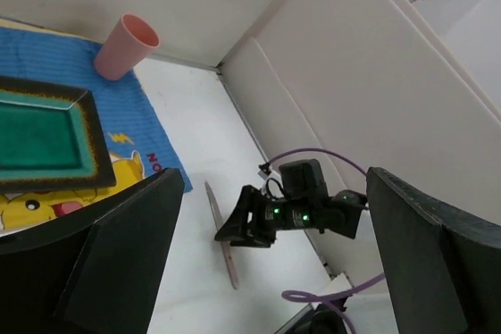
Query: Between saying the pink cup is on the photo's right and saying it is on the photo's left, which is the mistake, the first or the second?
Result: The first
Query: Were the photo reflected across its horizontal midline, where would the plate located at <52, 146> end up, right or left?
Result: Left
